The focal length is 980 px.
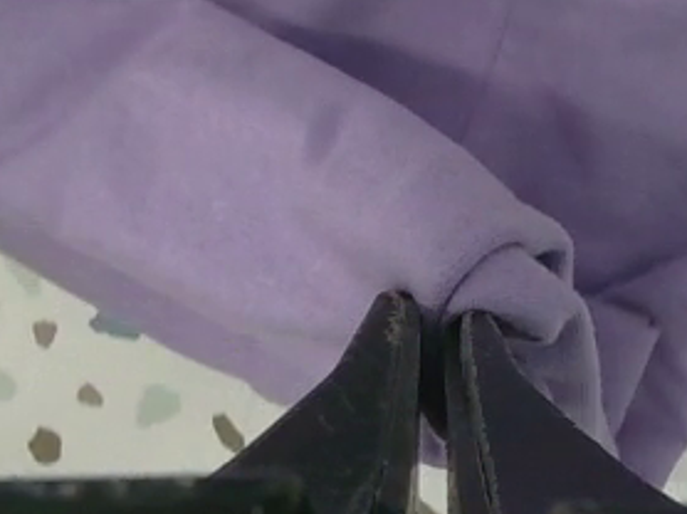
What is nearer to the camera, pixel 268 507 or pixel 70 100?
pixel 268 507

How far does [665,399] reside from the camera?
0.701 ft

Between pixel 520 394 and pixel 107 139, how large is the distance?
11.6 cm

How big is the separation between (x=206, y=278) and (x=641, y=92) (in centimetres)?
10.0

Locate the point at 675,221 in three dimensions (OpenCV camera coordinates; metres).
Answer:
(0.072, -0.008, 0.205)

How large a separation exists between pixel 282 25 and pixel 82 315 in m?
0.123

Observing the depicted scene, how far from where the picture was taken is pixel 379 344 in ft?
0.392

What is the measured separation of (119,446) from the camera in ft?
1.048

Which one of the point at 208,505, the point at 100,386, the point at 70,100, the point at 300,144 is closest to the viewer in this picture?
the point at 208,505

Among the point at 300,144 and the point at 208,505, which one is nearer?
the point at 208,505

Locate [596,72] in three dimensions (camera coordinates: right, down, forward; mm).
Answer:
(55, -40, 207)

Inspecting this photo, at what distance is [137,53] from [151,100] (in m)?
0.013

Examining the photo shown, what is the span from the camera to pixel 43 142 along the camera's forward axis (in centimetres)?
19.7

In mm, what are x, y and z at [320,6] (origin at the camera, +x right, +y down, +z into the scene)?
(-5, -59, 228)

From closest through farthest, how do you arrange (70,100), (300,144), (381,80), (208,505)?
(208,505)
(300,144)
(70,100)
(381,80)

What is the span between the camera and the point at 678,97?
7.85 inches

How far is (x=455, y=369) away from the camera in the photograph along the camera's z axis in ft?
0.374

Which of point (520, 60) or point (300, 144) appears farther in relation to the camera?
point (520, 60)

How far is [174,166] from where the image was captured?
0.600 feet

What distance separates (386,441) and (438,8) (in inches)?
5.91

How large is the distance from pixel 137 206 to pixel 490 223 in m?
0.072

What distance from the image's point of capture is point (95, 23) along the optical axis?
0.199 meters

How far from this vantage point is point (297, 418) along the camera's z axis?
0.318 ft
